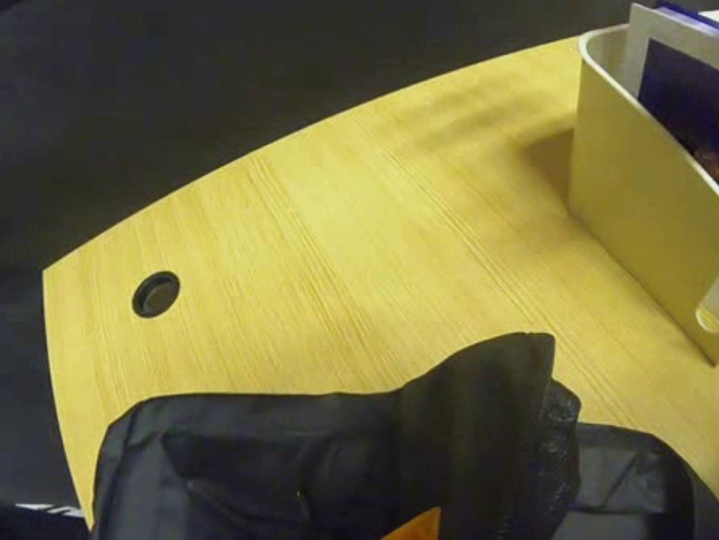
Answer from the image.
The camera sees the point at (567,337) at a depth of 37.5 centimeters.
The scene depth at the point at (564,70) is 60.2 centimeters.
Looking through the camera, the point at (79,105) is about 42.9 centimeters away.
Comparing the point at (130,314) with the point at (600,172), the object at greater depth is the point at (130,314).
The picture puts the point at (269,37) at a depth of 46.2 centimeters.
